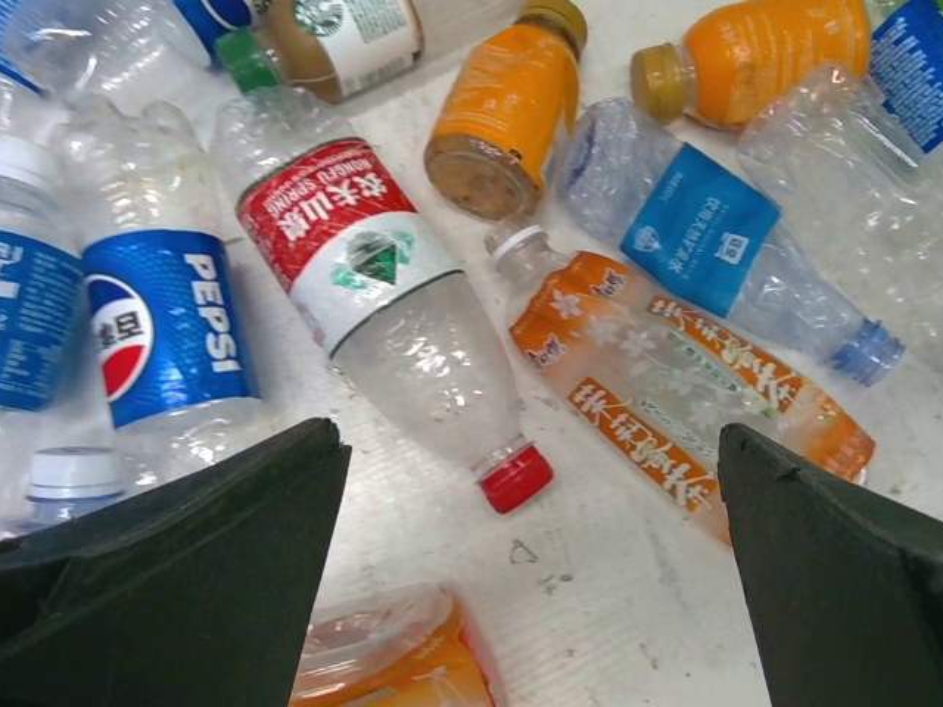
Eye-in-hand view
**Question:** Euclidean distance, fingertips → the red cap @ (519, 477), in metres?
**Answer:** Roughly 0.132 metres

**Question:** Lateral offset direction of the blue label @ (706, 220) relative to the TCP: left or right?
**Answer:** Right

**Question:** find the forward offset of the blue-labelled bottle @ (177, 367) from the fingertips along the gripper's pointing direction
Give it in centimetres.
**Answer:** Roughly 7.7 centimetres

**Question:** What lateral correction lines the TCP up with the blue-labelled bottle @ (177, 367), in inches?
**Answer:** Left by 5.7 inches

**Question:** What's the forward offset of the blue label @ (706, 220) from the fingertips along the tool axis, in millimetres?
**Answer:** Roughly 181 millimetres

